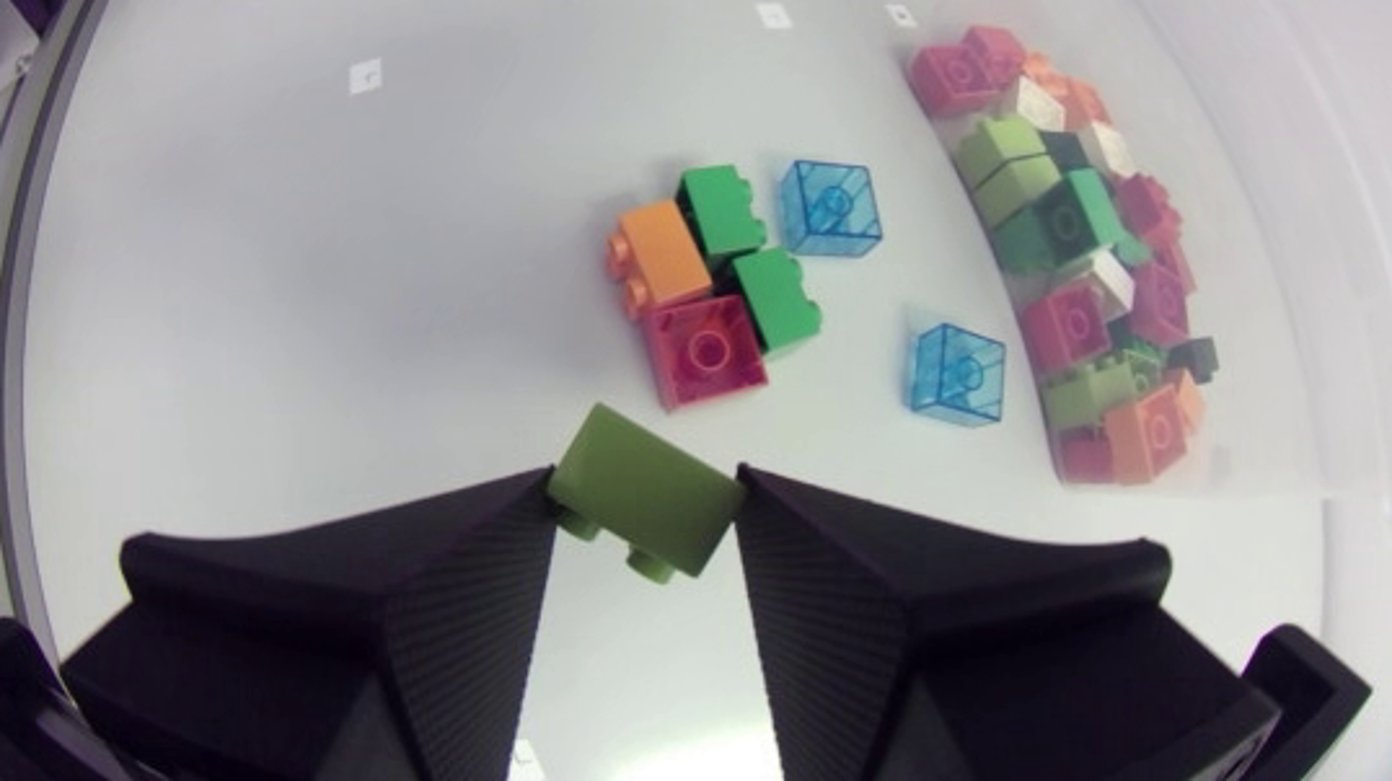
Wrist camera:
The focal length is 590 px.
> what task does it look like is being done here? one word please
sorting
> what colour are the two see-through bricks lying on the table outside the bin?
they're blue.
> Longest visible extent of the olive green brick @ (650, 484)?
Approximately 0.031 metres
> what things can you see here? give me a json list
["toy bricks", "gripper fingers", "clear plastic container", "white surface", "small white markers"]
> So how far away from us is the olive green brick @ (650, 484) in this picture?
Approximately 0.099 metres
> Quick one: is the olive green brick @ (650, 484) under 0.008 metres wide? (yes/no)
No
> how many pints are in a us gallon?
8 pints
